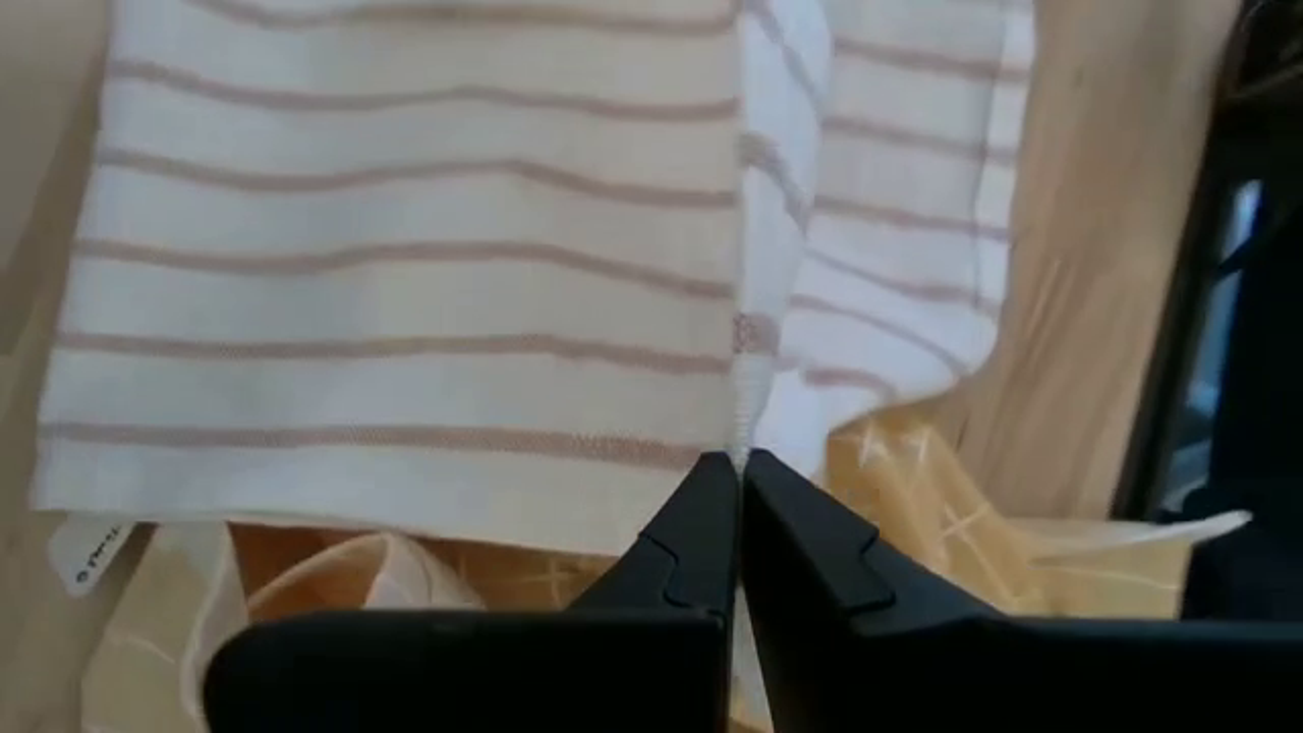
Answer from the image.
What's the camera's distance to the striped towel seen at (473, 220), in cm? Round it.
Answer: 24 cm from the camera.
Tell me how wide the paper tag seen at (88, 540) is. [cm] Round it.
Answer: Roughly 2 cm.
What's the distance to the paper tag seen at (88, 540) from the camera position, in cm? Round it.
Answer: The camera is 23 cm from the paper tag seen at (88, 540).
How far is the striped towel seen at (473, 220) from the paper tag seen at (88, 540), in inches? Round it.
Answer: Around 7 in, point to point.
